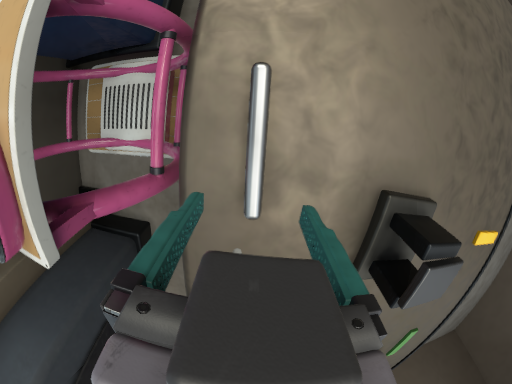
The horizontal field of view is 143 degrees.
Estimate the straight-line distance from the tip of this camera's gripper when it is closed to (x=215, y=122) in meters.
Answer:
0.15

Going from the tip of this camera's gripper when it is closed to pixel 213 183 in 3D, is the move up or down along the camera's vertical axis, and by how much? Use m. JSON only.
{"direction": "up", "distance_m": 0.026}

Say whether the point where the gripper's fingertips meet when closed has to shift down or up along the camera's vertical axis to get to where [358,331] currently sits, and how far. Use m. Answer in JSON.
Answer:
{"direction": "down", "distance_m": 0.030}

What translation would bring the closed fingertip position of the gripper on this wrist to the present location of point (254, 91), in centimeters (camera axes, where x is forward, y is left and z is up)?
(6.1, -0.1, 13.5)

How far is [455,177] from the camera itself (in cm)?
29.2

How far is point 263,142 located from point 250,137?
0.058 ft

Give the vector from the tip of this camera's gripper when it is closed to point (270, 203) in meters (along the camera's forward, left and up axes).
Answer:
(0.141, -0.025, -0.004)

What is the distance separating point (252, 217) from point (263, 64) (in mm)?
206

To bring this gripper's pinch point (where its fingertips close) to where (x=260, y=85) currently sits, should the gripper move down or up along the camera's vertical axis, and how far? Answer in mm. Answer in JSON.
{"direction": "up", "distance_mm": 142}

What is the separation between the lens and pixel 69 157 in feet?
3.22

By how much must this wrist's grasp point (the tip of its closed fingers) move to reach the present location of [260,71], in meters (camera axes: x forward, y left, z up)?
(0.051, -0.008, 0.159)

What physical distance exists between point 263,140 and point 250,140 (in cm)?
1.6

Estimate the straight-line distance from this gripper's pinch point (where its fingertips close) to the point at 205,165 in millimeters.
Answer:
148

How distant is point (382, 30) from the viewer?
0.676 feet

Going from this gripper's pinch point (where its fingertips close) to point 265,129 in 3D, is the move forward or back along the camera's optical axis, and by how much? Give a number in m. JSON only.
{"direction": "forward", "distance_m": 0.081}

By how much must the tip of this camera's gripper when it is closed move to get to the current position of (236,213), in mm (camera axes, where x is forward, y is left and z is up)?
(147, 27, -20)

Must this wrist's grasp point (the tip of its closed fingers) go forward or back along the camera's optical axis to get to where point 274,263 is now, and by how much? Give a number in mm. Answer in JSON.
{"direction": "back", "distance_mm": 121}

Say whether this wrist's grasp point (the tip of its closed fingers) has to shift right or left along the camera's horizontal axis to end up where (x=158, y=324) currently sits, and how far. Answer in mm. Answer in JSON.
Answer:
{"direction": "left", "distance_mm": 24}

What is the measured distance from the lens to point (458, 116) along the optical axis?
0.806 ft

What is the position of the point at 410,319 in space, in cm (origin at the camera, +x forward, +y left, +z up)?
(47.7, -54.3, -44.8)
